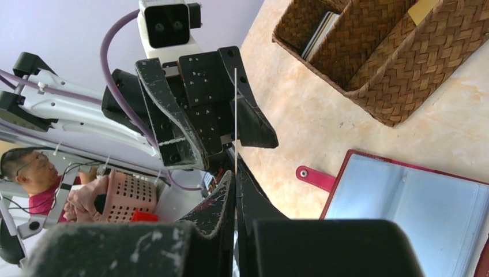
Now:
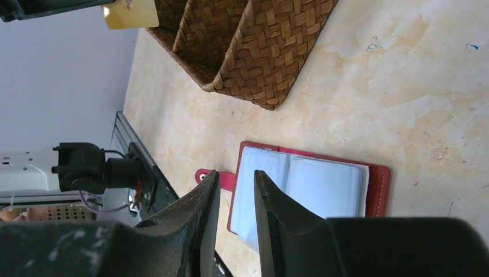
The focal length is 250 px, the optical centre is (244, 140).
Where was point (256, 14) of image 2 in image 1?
[414, 42]
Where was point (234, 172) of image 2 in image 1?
[334, 175]
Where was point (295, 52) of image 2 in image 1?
[431, 80]
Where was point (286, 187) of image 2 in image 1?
[396, 196]
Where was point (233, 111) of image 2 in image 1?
[343, 122]
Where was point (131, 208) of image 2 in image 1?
[204, 192]
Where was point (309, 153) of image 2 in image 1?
[427, 169]
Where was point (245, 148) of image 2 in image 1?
[353, 155]
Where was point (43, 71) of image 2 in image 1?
hidden
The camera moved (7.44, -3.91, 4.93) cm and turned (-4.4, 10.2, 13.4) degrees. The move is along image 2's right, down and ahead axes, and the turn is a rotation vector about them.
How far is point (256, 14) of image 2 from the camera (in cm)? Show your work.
Same point in image 1: (414, 42)
Lens distortion: small
Without the rotation = (414, 42) rotated by (4.4, -10.2, -13.4) degrees = (334, -1)
Parallax in x = 334 - 256 = 78 px
Pixels from centre = 334 - 244 = 90 px
Depth = (focal length × move right - pixels from centre × move ahead) / parallax = (250 × 7.44 - 90 × 4.93) / 78 = (1860 - 443.7) / 78 = 1416.3 / 78 = 18.2 cm
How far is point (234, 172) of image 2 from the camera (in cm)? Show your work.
Same point in image 1: (334, 175)
Lens distortion: small
Without the rotation = (334, 175) rotated by (4.4, -10.2, -13.4) degrees = (289, 139)
Parallax in x = 289 - 234 = 55 px
Pixels from centre = 289 - 244 = 45 px
Depth = (focal length × move right - pixels from centre × move ahead) / parallax = (250 × 7.44 - 45 × 4.93) / 55 = (1860 - 221.85) / 55 = 1638.15 / 55 = 29.8 cm
